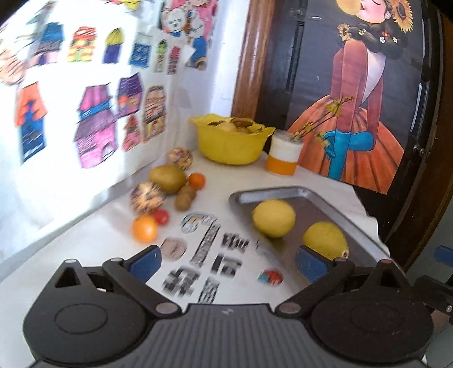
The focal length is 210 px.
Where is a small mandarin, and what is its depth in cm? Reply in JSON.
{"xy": [196, 181], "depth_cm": 39.1}
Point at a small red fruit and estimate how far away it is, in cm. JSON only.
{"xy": [161, 216], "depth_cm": 28.3}
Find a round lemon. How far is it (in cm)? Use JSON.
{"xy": [273, 218], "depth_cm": 28.6}
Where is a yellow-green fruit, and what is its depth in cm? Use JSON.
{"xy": [167, 178], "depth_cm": 33.7}
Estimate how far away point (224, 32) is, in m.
0.508
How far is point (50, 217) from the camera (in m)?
0.183
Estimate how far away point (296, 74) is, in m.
0.703
